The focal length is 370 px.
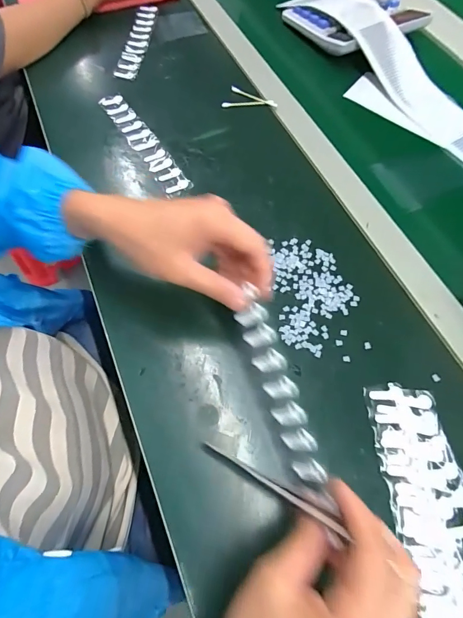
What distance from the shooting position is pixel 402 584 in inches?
9.59

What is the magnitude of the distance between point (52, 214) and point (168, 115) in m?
0.27

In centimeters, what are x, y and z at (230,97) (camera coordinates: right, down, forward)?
(-0.2, -30.4, 49.2)

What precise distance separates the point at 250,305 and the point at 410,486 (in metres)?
0.19

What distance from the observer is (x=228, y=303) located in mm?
307

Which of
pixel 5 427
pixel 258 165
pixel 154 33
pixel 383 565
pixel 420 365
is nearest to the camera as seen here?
pixel 383 565

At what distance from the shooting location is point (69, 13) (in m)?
0.51

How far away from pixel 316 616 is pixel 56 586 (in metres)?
0.17

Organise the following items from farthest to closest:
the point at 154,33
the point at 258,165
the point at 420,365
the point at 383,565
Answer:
the point at 154,33
the point at 258,165
the point at 420,365
the point at 383,565

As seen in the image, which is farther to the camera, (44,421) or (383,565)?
(44,421)

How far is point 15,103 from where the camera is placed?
65.9cm

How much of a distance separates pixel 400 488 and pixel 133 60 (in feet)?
2.02

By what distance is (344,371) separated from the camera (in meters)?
0.36

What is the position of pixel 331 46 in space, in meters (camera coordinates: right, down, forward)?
(0.155, -0.411, 0.535)

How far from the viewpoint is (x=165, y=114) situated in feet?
1.55

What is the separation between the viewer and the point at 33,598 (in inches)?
9.70

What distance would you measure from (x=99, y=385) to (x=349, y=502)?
1.005ft

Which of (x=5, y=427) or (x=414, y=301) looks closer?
(x=5, y=427)

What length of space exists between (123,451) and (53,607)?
22.0 centimetres

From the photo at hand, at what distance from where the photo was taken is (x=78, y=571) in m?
0.29

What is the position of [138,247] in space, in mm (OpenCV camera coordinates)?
(-73, -50, 282)

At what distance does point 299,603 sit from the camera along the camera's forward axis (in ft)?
0.77

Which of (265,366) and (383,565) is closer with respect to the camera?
(383,565)
